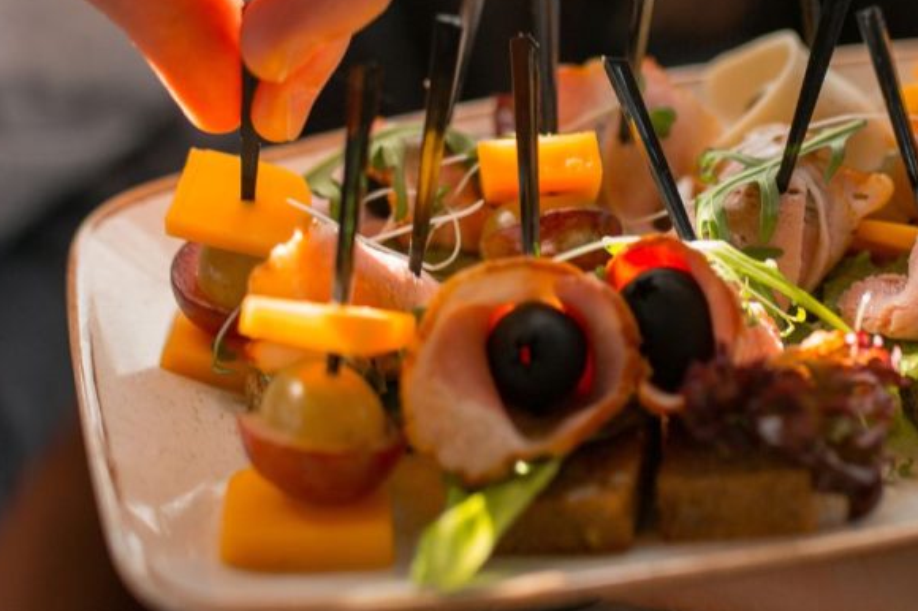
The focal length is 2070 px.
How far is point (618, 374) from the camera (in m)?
0.37
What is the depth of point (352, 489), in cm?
35.7
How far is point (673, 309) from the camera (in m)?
0.37
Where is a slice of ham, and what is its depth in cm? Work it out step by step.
Location: (470, 390)
Edges: (407, 431), (622, 301)
Size in pixels = √((622 − 407)² + (431 − 301)²) = 251 px
Physical size ≈ 4.4 cm
Depth = focal length × physical size / size in pixels = 2070 × 4.4 / 251 = 36.3 cm
